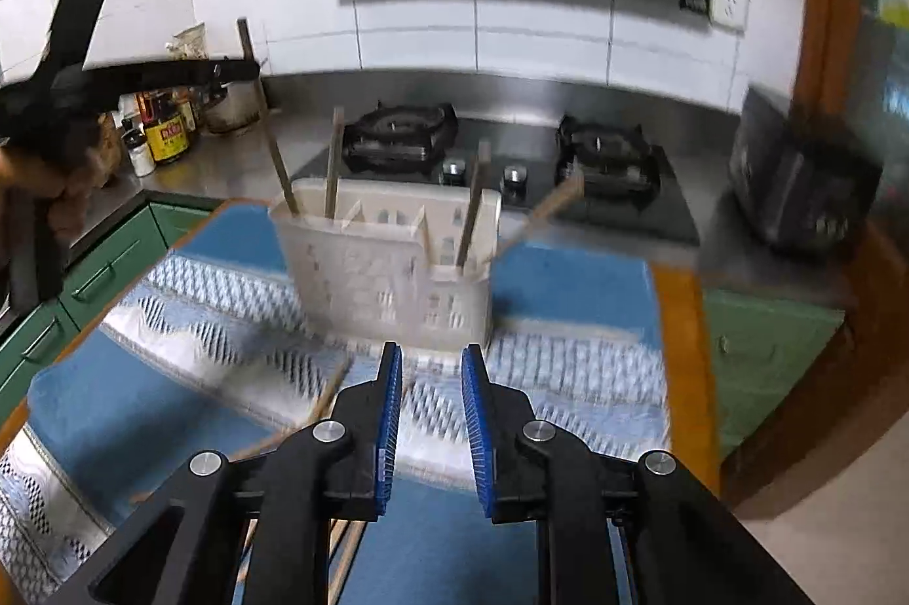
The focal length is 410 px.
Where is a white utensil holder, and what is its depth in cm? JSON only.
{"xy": [375, 272], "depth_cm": 32.6}
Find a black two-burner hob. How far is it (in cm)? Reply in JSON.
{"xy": [633, 192], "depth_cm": 65.7}
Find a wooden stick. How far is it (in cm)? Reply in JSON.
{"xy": [331, 162], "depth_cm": 26.4}
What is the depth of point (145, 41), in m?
0.918
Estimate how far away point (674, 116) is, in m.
0.807
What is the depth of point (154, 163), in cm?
91.0
